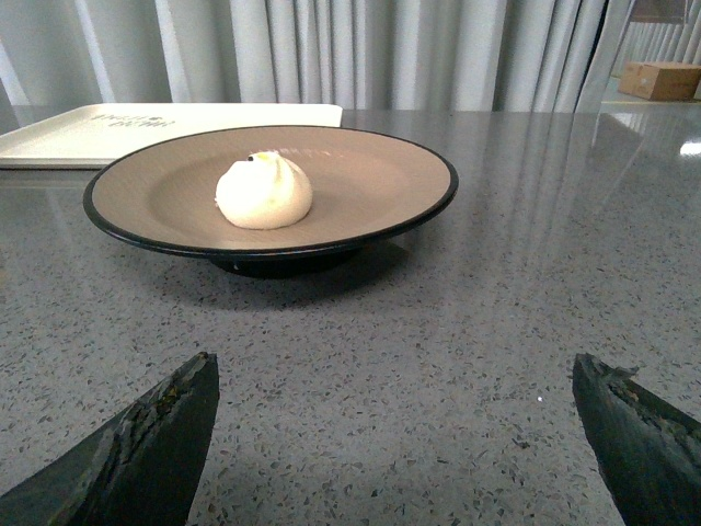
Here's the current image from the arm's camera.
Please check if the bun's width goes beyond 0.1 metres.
No

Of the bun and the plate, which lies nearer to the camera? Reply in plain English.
Of the bun and the plate, the lower depth value goes to the bun.

